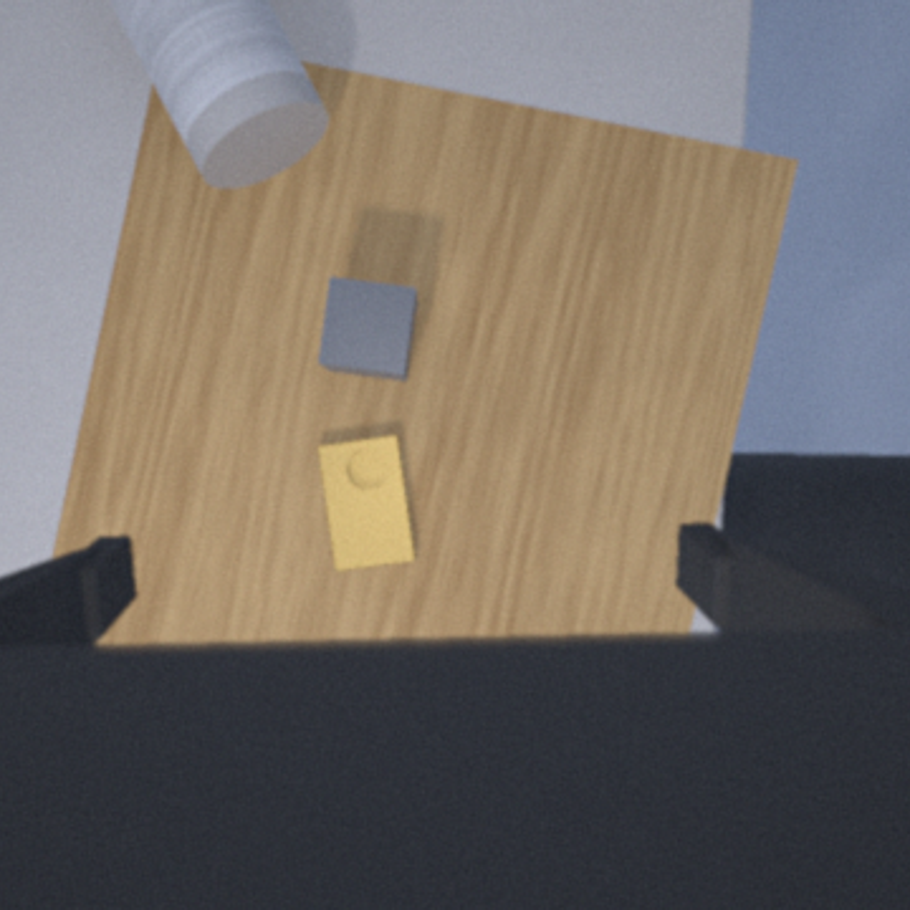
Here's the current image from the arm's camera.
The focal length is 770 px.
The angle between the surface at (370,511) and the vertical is 90 deg.
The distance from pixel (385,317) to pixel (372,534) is 0.106 m.
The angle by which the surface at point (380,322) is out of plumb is 90 deg.
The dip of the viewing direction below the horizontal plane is 88 deg.
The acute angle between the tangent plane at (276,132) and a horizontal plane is 90 deg.
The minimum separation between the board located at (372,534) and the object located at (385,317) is 0.027 m.
